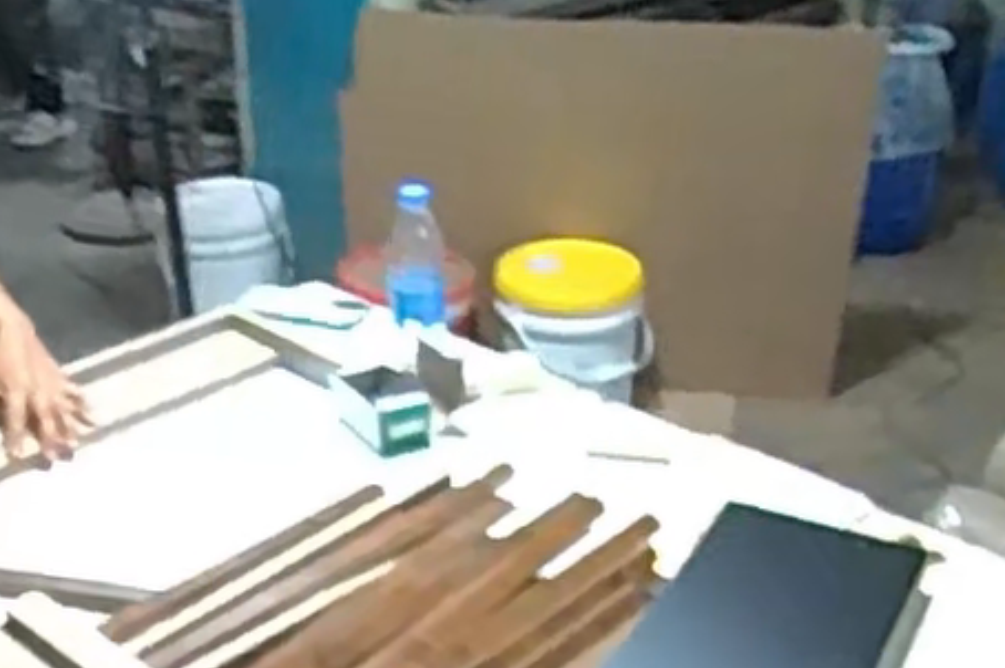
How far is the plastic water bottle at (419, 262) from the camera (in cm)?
161.0
